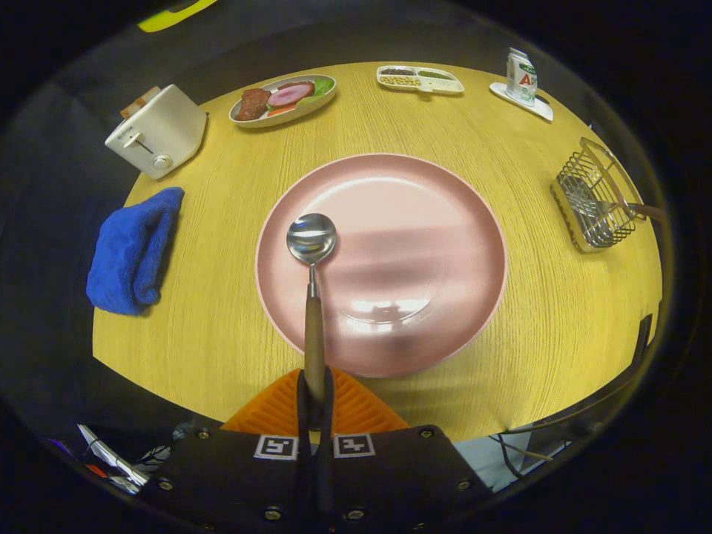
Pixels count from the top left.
The Euclidean distance from the white toaster near (158, 133) to the spoon near (311, 248) measures 348 millimeters.
The estimated depth of the spoon near (311, 248) from the camera is 202 millimeters.
The z-distance from the camera to the pink plate near (430, 222) is 209 millimeters.
